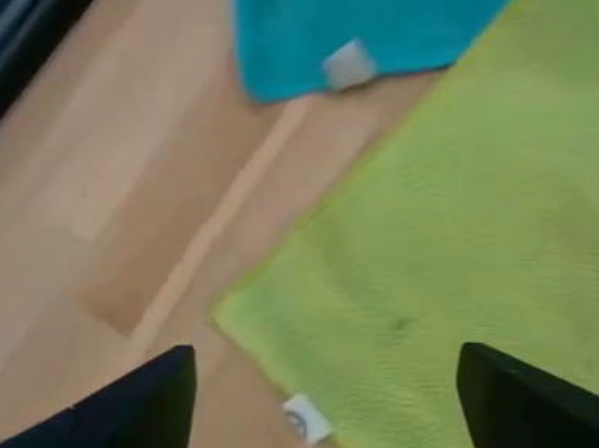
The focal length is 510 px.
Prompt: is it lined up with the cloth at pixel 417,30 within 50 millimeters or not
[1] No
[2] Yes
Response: [1] No

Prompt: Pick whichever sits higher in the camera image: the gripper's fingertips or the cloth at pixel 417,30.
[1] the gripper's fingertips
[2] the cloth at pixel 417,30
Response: [2] the cloth at pixel 417,30

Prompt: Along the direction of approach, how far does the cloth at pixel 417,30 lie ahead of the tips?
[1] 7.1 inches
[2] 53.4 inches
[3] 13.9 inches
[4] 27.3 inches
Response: [1] 7.1 inches

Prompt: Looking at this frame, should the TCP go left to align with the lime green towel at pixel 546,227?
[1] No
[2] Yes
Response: [1] No

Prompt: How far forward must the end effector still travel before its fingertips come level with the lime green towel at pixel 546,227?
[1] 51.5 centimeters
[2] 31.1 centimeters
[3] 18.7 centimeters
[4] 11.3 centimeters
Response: [4] 11.3 centimeters

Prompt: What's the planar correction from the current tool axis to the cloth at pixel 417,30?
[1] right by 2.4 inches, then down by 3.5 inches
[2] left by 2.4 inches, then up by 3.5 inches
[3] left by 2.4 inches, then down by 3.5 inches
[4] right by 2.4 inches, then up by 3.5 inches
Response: [4] right by 2.4 inches, then up by 3.5 inches

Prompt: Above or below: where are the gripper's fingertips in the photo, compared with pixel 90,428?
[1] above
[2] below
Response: [1] above

